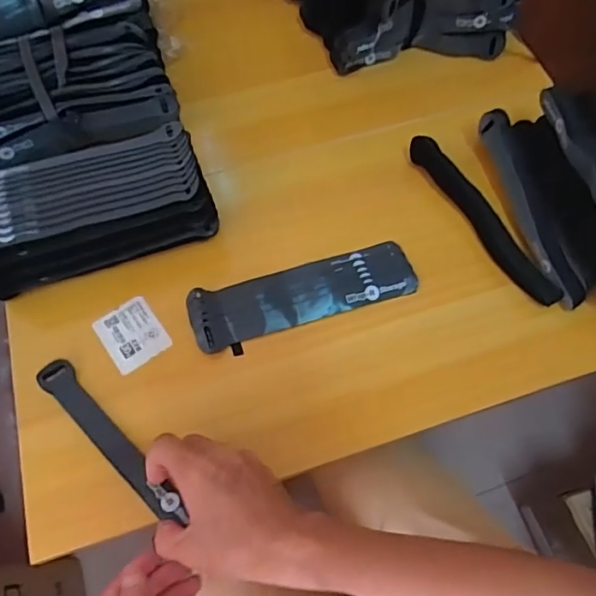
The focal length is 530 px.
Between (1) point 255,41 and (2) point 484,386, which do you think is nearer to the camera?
(2) point 484,386

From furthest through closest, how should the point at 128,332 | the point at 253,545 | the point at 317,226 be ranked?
the point at 317,226 > the point at 128,332 > the point at 253,545

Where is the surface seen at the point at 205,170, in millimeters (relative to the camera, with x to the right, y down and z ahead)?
(-96, -132, 549)

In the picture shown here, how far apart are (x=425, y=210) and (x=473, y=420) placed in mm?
488

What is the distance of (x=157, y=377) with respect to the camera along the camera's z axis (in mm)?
438

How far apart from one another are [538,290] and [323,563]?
295mm

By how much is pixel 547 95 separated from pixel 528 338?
23.1cm

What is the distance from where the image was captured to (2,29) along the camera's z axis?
0.524 metres

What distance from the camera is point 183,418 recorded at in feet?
1.396

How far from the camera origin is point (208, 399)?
17.09 inches

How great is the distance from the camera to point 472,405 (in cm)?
47.8

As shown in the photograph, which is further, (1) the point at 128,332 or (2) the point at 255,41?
(2) the point at 255,41

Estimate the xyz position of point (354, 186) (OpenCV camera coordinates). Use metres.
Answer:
(0.059, -0.118, 0.558)

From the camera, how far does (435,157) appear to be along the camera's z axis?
1.648ft

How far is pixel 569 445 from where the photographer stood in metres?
0.888

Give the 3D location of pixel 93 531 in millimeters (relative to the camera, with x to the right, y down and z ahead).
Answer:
(-158, 180, 407)

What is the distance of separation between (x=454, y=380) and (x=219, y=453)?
238mm

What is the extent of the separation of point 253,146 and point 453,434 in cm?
58.5

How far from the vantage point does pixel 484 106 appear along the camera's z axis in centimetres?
55.9

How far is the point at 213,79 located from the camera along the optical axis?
1.907 feet

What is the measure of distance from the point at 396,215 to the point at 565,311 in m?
0.184

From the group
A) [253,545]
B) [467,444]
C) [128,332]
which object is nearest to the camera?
[253,545]

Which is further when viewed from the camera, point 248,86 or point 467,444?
point 467,444
